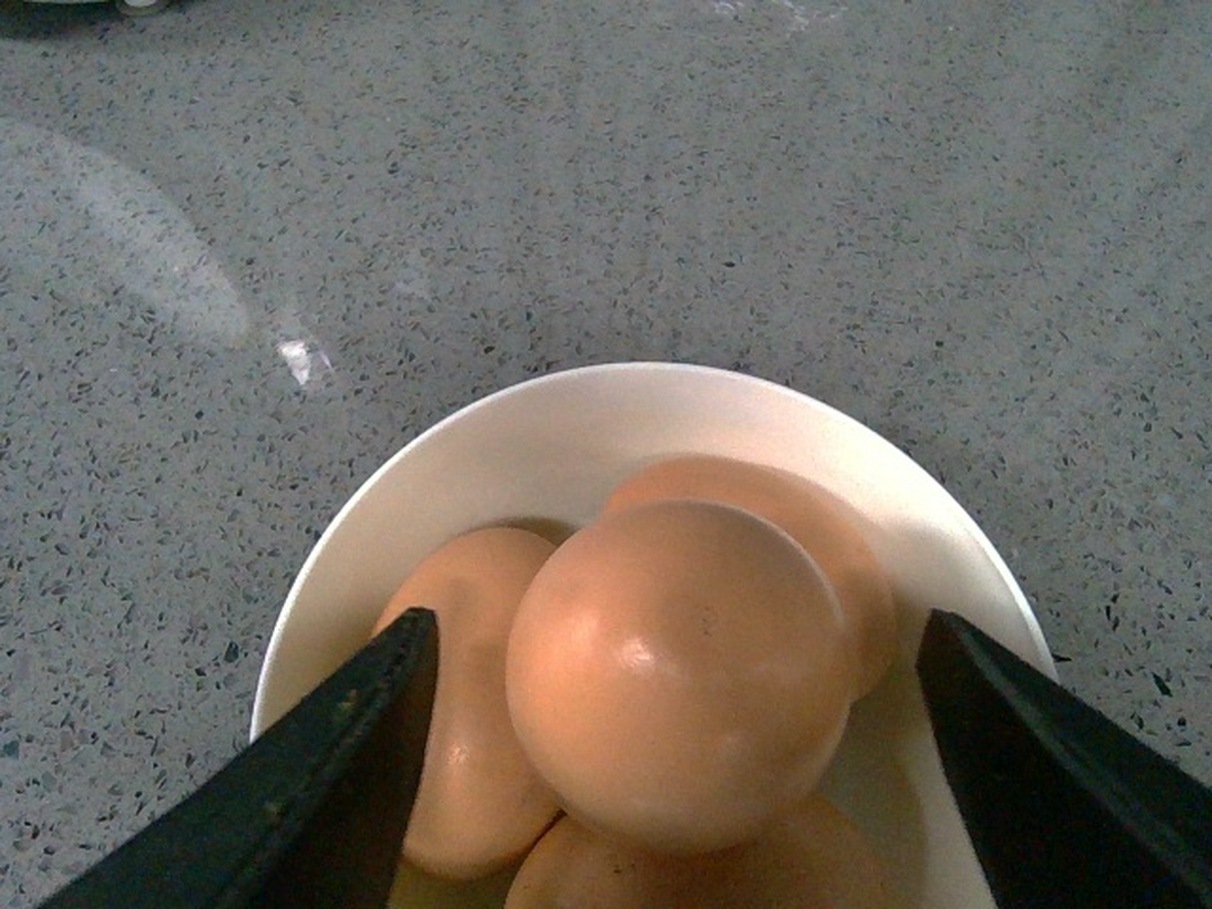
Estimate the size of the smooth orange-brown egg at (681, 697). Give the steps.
Real size ≈ 3.9 cm
Opposite edges: (643, 505), (712, 847)
Size in the image = sqrt((712 - 643)^2 + (847 - 505)^2) = 349 px
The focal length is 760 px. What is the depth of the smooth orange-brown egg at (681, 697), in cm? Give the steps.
Distance = focal length * real size / size in the image = 760 * 3.9 / 349 = 8.5 cm
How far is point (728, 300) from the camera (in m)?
0.206
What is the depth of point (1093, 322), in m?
0.204
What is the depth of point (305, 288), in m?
0.208
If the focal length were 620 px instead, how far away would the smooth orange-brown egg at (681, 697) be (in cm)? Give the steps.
Distance = focal length * real size / size in the image = 620 * 3.9 / 349 = 6.9 cm
